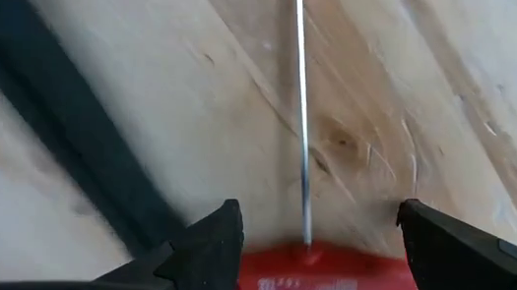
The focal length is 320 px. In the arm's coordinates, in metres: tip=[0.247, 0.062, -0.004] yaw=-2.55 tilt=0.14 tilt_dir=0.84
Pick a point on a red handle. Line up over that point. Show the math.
Red handle: pixel (326, 279)
Spot straight below the gripper: (324, 202)
Offset right in the image ≈ 0.002 m
Offset up in the image ≈ -0.028 m
Image right, in the arm's axes = (cos(yaw), sin(yaw)) = (cos(-2.55), sin(-2.55)) = (-0.830, -0.558)
Image up, in the arm's axes = (-sin(yaw), cos(yaw)) = (0.558, -0.830)
Move = offset right · image right + offset up · image up = 0.002 · (-0.830, -0.558) + (-0.028) · (0.558, -0.830) = (-0.017, 0.022) m
Target = tip + move = (0.247, 0.062) + (-0.017, 0.022) = (0.230, 0.084) m
Distance to move = √((-0.017)² + 0.022²) = 0.028 m
Lined up already (within 0.02 m)? 0.028 ≥ 0.02, so no
